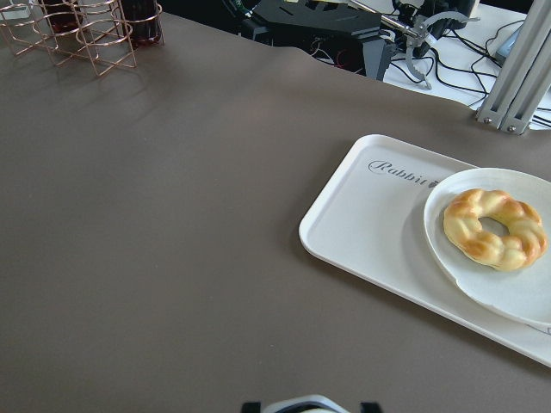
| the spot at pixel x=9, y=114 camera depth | 586 mm. |
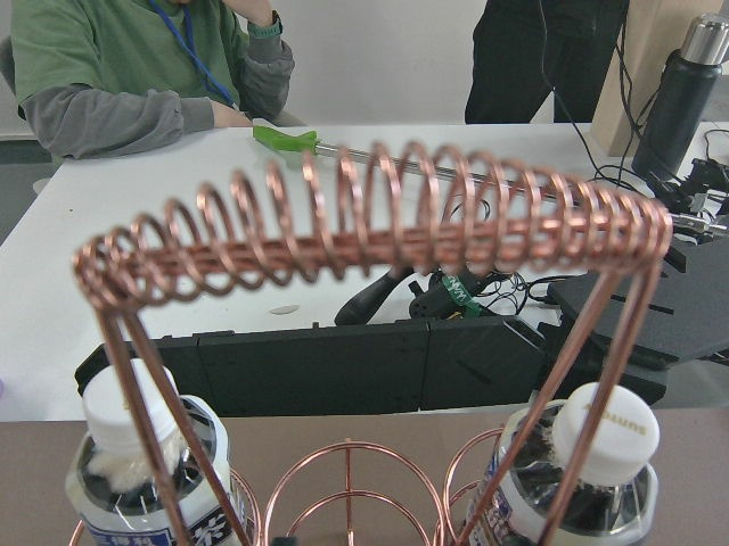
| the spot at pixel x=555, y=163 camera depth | 899 mm. |
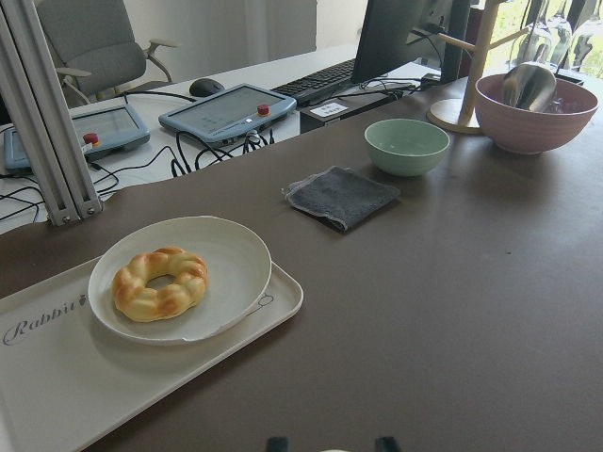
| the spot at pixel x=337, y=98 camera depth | 1076 mm. |
